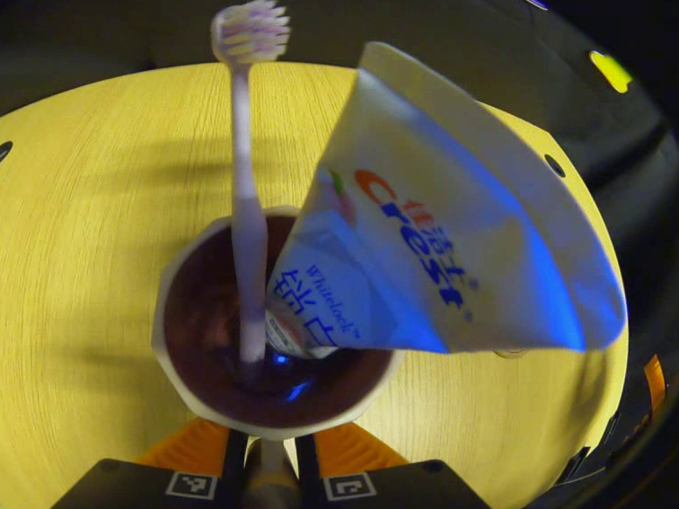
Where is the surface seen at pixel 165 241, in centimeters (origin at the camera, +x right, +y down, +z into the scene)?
(-11.8, -1.3, 17.1)

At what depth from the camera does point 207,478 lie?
49 mm

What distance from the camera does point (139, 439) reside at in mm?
112

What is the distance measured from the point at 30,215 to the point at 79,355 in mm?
158

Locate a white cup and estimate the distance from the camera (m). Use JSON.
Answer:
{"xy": [163, 323], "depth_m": 0.067}

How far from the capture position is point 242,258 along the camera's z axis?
0.086 meters

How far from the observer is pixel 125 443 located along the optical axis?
107 mm

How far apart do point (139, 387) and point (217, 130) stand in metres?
0.244

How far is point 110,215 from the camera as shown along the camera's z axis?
0.539 ft

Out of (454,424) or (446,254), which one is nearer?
(446,254)

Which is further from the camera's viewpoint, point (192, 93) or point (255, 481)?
point (192, 93)

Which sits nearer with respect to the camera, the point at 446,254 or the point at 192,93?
the point at 446,254

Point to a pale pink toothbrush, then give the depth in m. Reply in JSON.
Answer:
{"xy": [246, 215], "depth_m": 0.084}

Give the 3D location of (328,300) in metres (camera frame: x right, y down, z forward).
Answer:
(-0.002, 0.012, 0.068)

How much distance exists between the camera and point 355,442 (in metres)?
0.082

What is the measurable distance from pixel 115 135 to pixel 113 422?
0.934 feet

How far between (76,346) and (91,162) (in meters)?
0.187

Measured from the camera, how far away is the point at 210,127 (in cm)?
22.1

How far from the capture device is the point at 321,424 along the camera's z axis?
7.4 centimetres
